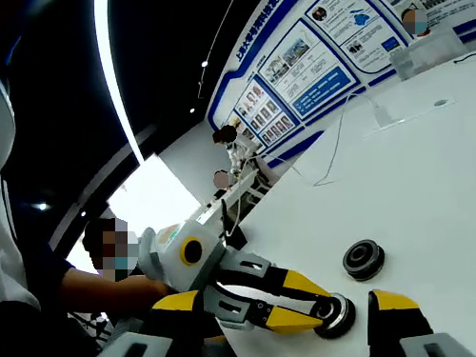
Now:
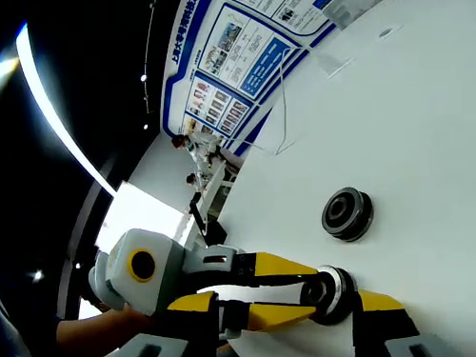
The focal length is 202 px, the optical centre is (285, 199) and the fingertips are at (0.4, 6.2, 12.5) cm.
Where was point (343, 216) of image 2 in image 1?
[360, 261]
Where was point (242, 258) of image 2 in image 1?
[274, 270]
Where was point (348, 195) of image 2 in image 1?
[369, 246]
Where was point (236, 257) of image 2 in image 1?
[270, 268]
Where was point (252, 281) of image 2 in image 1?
[277, 290]
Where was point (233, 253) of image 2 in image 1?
[268, 265]
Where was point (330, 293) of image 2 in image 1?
[335, 313]
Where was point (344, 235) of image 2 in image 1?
[357, 275]
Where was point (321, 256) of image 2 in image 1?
[335, 285]
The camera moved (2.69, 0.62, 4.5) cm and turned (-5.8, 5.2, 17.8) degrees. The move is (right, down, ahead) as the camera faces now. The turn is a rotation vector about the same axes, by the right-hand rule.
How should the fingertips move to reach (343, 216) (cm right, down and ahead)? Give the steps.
Same point in image 1: (360, 261)
Lens distortion: small
With the camera's turn undone = (360, 261) rotated by (5.8, -5.2, -17.8) degrees = (350, 216)
Shift in x = 350 - 343 = 7 px, too small to triangulate
Estimated depth: about 14.6 cm
Right of the camera = (x - centre x) * depth / focal length = (343 - 285) * 14.6 / 202 = 4.2 cm
Down from the camera = (y - centre y) * depth / focal length = (216 - 199) * 14.6 / 202 = 1.2 cm
Offset = (right, down, depth) - fingertips = (4.2, 1.2, 14.6) - (0.4, 6.2, 12.5) = (3.8, -5.0, 2.1) cm
Is that point where the fingertips would close? no
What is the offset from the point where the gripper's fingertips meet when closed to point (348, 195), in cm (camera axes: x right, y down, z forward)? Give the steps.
Same point in image 1: (369, 246)
Lens distortion: small
With the camera's turn undone = (369, 246) rotated by (5.8, -5.2, -17.8) degrees = (354, 200)
Shift in x = 354 - 348 = 6 px, too small to triangulate
Estimated depth: about 15.4 cm
Right of the camera: about 5.0 cm
Down from the camera: about -0.3 cm
Offset = (right, down, depth) - fingertips = (5.0, -0.3, 15.4) - (0.4, 6.2, 12.5) = (4.6, -6.5, 2.9) cm
Is that point where the fingertips would close? no
